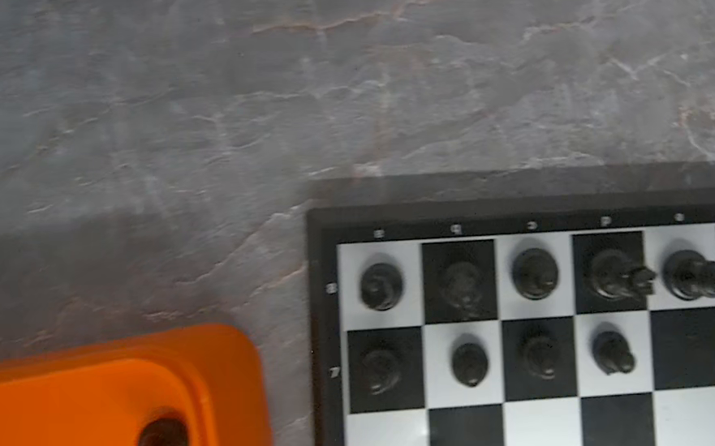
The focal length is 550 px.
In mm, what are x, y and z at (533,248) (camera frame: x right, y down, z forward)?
(72, 10, 211)

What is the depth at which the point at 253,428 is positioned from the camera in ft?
0.762

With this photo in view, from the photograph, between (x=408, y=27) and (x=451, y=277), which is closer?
(x=451, y=277)

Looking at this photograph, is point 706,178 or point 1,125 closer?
point 706,178

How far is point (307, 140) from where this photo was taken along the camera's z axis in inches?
9.87

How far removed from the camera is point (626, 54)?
0.743 feet

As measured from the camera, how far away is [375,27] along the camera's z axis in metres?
0.246

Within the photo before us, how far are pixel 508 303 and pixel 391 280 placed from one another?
4.9 centimetres

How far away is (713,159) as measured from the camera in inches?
8.62

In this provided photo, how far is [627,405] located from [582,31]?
155 mm

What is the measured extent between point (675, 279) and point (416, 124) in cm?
12.6

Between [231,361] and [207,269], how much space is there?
4.5 cm

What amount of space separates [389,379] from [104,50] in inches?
7.09

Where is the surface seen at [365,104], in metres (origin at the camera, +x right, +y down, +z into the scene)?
(0.006, -0.049, 0.247)

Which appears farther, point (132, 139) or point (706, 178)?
point (132, 139)

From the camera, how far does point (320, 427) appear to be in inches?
9.10

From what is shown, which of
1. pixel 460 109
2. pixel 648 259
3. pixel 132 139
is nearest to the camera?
pixel 648 259

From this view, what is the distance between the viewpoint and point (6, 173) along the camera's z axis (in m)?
0.272

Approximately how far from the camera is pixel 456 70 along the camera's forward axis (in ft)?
0.787

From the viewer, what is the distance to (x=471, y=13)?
239 mm

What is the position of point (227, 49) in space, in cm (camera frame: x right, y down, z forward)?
(-5.3, -7.1, 25.7)

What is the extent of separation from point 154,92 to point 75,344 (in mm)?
105

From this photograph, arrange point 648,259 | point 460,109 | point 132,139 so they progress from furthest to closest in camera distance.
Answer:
point 132,139
point 460,109
point 648,259
